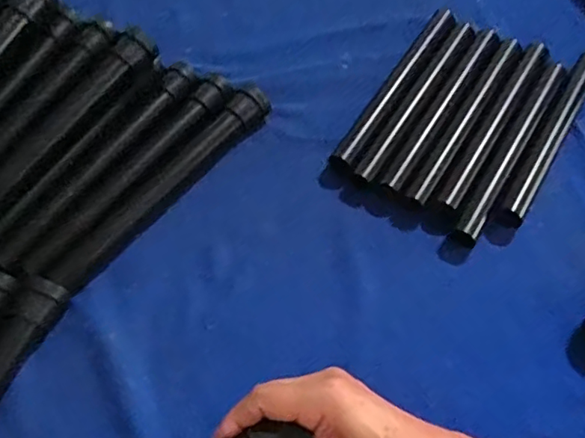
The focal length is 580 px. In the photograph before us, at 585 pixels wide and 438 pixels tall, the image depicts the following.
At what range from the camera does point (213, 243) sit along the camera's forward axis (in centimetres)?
48.9

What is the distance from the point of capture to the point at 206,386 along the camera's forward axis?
0.433 meters

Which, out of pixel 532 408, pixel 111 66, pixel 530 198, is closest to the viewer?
pixel 532 408

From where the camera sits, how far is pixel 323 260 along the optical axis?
0.476m

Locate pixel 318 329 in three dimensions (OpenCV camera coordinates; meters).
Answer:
(0.021, 0.089, 0.459)

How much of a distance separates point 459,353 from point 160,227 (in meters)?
0.268

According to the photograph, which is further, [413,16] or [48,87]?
[413,16]

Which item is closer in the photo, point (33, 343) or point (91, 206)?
point (33, 343)

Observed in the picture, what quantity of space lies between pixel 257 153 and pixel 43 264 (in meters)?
0.203

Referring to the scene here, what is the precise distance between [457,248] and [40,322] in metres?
0.337

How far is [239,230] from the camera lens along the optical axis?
1.617ft

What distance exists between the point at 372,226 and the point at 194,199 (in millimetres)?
157

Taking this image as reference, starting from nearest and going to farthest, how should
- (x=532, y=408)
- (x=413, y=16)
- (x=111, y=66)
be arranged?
(x=532, y=408)
(x=111, y=66)
(x=413, y=16)

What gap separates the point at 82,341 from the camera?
0.448 metres

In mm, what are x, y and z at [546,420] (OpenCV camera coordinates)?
(192, 152, 420)

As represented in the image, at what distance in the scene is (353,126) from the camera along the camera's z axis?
20.83 inches

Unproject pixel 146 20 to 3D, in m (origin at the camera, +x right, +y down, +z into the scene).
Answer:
(-0.152, -0.208, 0.620)

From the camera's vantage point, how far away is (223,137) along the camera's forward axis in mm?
528

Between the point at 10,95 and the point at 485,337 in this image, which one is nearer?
the point at 485,337

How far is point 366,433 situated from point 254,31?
436mm

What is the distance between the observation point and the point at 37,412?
16.83 inches

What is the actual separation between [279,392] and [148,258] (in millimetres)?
190

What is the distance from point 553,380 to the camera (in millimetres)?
430
